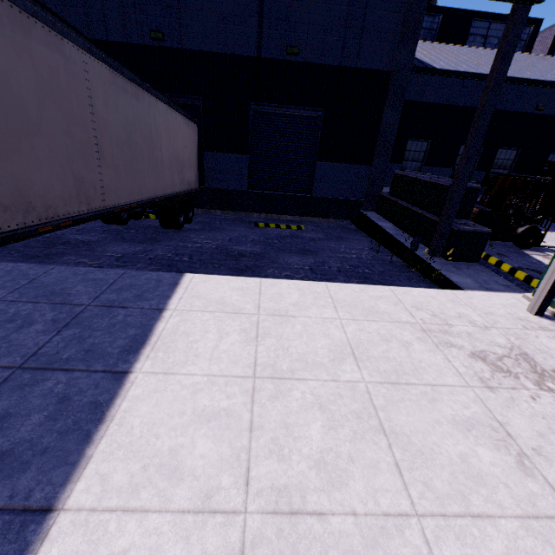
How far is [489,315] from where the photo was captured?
4762 millimetres

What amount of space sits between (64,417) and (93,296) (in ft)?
7.38

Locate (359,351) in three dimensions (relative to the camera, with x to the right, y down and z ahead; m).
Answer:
(1.07, 0.97, 3.62)

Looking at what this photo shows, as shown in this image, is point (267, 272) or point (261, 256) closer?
point (267, 272)

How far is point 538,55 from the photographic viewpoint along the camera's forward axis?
610 inches

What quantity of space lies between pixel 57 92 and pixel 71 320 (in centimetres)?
324

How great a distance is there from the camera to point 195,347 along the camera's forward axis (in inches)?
136

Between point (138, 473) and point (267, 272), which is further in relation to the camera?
point (267, 272)

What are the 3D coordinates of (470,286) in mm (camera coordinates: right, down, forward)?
(4416, 208, 6352)

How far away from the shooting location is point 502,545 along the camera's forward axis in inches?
75.4

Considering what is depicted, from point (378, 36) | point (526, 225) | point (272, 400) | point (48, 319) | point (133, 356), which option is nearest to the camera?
point (272, 400)

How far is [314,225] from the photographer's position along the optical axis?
13352 mm

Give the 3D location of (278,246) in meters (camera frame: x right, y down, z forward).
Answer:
(0.04, -1.03, 9.31)

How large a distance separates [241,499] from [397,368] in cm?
226

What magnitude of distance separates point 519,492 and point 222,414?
254cm

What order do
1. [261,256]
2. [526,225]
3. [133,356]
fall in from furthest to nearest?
[526,225]
[261,256]
[133,356]

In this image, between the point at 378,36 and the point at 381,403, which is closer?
the point at 381,403

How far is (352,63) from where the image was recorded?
426 inches

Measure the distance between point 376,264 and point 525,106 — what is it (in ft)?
58.2

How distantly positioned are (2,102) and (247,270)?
491cm

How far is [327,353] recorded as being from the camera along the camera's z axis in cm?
354

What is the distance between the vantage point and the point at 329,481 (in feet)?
7.17

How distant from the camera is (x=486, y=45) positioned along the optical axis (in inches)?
709
